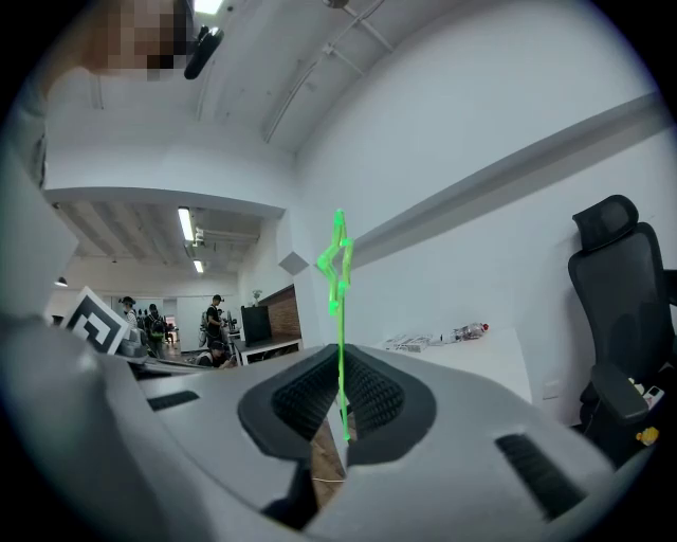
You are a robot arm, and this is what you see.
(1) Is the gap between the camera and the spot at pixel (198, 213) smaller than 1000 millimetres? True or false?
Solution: False
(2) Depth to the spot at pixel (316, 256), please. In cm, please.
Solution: 144.8 centimetres
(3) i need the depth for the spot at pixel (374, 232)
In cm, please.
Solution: 102.4 centimetres
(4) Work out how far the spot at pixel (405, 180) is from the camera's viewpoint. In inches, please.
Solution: 31.1 inches
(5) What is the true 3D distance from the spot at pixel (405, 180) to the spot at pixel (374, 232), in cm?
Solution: 37.1 centimetres
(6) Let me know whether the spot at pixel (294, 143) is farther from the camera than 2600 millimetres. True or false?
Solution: False
